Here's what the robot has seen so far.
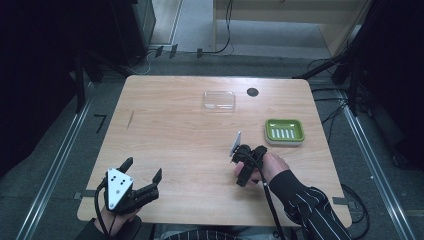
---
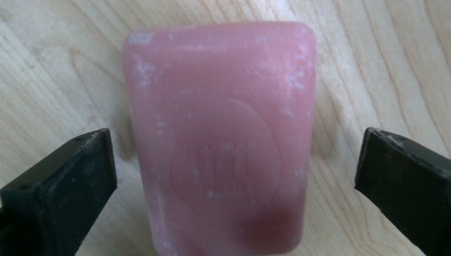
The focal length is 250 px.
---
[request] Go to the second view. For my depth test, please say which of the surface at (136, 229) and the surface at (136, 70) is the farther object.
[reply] The surface at (136, 229).
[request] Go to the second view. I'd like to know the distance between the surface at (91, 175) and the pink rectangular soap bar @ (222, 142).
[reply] 40 millimeters.
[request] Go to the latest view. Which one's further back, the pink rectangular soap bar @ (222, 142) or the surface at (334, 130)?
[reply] The surface at (334, 130).
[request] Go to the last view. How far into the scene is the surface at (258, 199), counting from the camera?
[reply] 75 millimeters.
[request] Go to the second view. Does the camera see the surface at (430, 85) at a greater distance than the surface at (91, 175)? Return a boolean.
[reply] True
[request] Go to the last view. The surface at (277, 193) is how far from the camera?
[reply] 75 millimeters.
